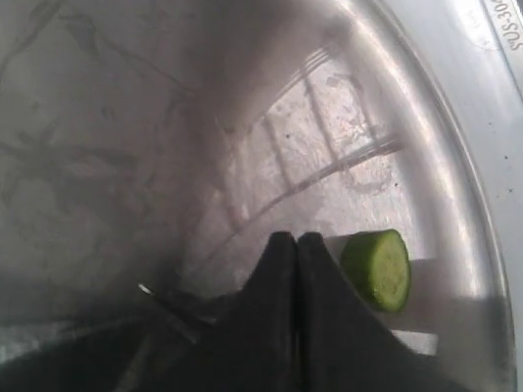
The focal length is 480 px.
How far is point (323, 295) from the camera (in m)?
0.086
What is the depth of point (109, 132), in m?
0.132
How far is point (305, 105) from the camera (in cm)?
17.5
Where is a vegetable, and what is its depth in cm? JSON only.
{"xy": [379, 268], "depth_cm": 15.7}
